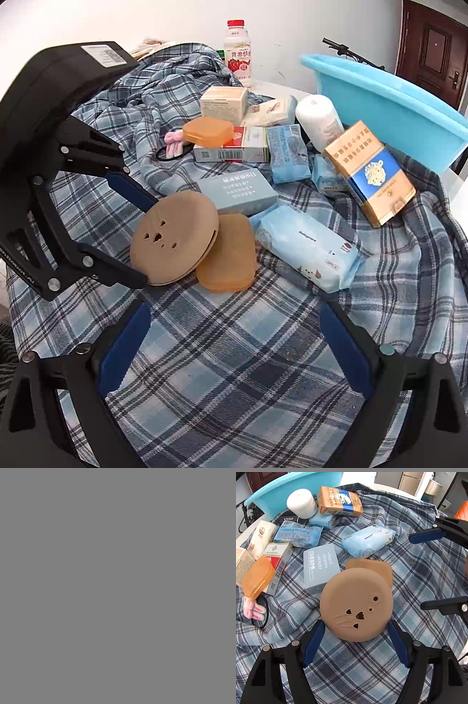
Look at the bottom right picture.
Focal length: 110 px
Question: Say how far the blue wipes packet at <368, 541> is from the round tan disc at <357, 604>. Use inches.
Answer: 3.7 in

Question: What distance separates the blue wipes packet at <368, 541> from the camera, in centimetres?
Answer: 14.6 cm

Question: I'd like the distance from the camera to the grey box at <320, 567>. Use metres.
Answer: 0.131 m

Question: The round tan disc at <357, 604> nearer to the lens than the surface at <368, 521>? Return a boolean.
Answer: true

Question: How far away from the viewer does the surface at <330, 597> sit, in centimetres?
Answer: 10.5 cm

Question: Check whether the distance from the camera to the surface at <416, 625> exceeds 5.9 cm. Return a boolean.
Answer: true

